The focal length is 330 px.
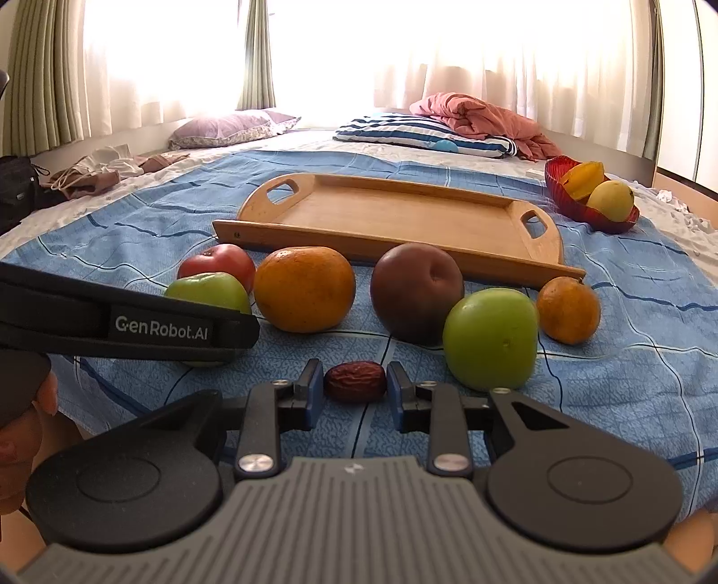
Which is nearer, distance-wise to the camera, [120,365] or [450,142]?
[120,365]

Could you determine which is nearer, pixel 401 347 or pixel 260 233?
pixel 401 347

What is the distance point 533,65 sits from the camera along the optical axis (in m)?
1.283

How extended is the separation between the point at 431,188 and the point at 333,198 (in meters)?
0.159

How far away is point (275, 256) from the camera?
0.217m

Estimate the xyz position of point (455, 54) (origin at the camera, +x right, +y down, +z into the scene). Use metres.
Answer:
(0.534, -1.231, 1.414)

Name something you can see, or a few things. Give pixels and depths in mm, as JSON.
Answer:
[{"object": "small wrinkled red date", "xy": [353, 382], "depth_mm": 134}]

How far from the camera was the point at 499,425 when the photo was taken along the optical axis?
0.073 m

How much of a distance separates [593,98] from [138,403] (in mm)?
2089

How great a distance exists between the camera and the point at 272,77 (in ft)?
5.362

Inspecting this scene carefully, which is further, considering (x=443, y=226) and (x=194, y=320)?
(x=443, y=226)

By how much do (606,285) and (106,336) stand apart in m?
0.392

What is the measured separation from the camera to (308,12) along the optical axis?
1.435 meters

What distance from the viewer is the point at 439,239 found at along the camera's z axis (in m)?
0.365

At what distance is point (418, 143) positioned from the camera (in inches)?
46.51

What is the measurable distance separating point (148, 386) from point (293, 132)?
69.99 inches

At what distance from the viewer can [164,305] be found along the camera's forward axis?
12.0cm

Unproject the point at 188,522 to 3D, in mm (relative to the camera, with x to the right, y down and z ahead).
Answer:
(-26, 37, 38)
